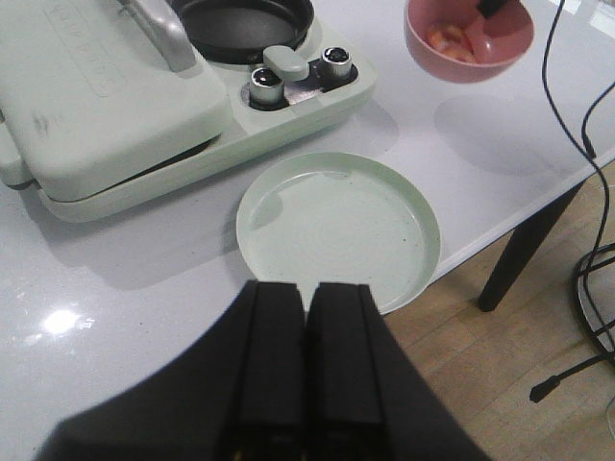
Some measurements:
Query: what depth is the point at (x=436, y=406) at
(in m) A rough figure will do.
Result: It's about 0.07 meters away.
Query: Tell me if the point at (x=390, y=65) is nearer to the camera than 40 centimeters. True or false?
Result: false
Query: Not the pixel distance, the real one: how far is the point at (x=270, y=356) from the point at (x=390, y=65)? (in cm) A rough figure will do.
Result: 59 centimeters or so.
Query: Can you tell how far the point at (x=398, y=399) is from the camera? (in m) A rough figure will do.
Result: Somewhere near 0.07 meters.
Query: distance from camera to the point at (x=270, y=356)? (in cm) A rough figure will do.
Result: It's roughly 9 centimeters from the lens.
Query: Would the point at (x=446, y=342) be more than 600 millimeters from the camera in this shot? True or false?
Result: true
